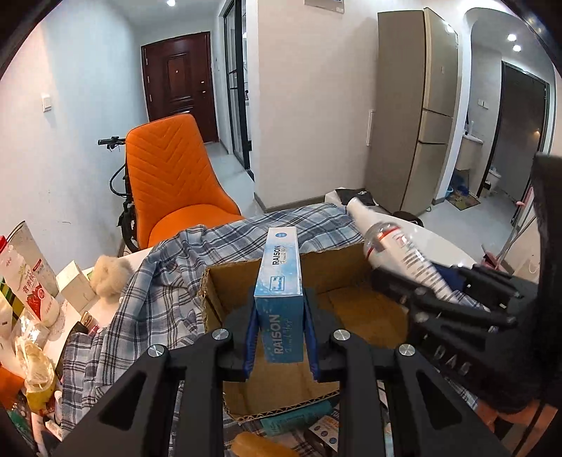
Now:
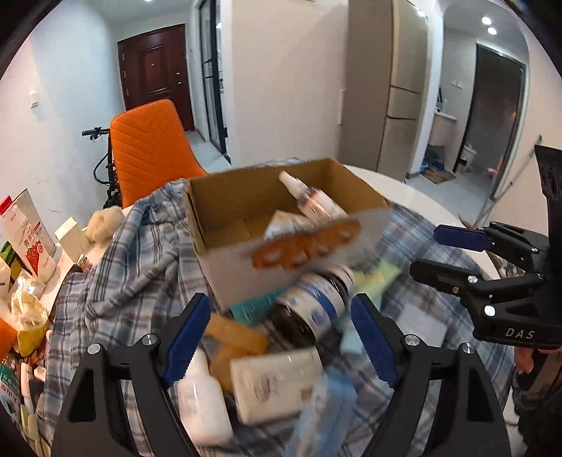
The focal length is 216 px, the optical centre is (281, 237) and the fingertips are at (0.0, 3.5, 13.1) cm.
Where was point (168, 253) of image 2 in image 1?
[183, 341]
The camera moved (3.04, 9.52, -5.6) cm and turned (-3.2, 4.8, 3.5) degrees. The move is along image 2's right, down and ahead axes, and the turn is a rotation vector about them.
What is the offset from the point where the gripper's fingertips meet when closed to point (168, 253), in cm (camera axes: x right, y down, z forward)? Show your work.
Match in image 1: (183, 341)
Lens distortion: too large to triangulate
Depth ~ 26.7 cm
Right of the camera ~ -15.4 cm
Down from the camera ~ 2.2 cm
Offset = (right, down, depth) - fingertips = (-15.4, 2.2, 26.7) - (0.0, 3.5, 13.1) = (-15.4, -1.3, 13.6) cm
Is that point where the fingertips would close? no
